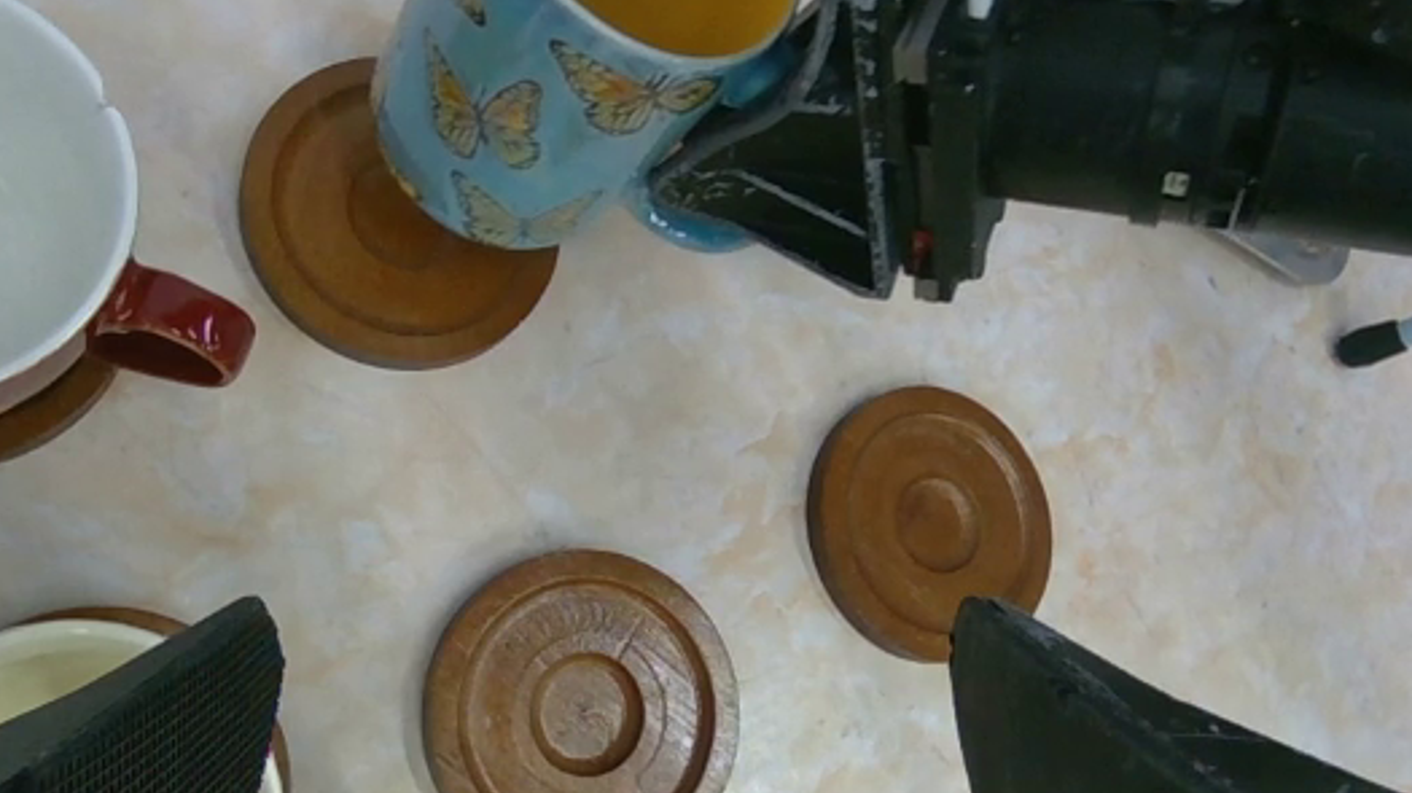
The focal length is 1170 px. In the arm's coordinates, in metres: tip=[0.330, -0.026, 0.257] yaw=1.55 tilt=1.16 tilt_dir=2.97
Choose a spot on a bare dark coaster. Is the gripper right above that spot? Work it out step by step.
Bare dark coaster: pixel (579, 713)
Going straight down, the gripper lands at: (356, 723)
Error right in the image ≈ 0.073 m
Error up in the image ≈ 0.005 m
Image right, in the arm's axes = (cos(yaw), sin(yaw)) = (cos(1.55), sin(1.55)) = (0.021, 1.000)
Image up, in the arm's axes = (-sin(yaw), cos(yaw)) = (-1.000, 0.021)
Move = error right × image right + error up × image up = 0.073 × (0.021, 1.000) + 0.005 × (-1.000, 0.021) = (-0.003, 0.073) m
New position = tip + move = (0.330, -0.026) + (-0.003, 0.073) = (0.327, 0.047) m
Length of the move = √((-0.003)² + 0.073²) = 0.073 m
Lined up (within 0.02 m)? 0.073 ≥ 0.02, so no
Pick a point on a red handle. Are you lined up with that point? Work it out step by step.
Red handle: pixel (176, 329)
Going straight down, the gripper lands at: (356, 723)
Error right in the image ≈ -0.062 m
Error up in the image ≈ 0.091 m
Image right, in the arm's axes = (cos(yaw), sin(yaw)) = (cos(1.55), sin(1.55)) = (0.021, 1.000)
Image up, in the arm's axes = (-sin(yaw), cos(yaw)) = (-1.000, 0.021)
Move = error right × image right + error up × image up = -0.062 × (0.021, 1.000) + 0.091 × (-1.000, 0.021) = (-0.092, -0.060) m
New position = tip + move = (0.330, -0.026) + (-0.092, -0.060) = (0.238, -0.086) m
Length of the move = √((-0.092)² + (-0.060)²) = 0.110 m
Lined up (within 0.02 m)? 0.110 ≥ 0.02, so no
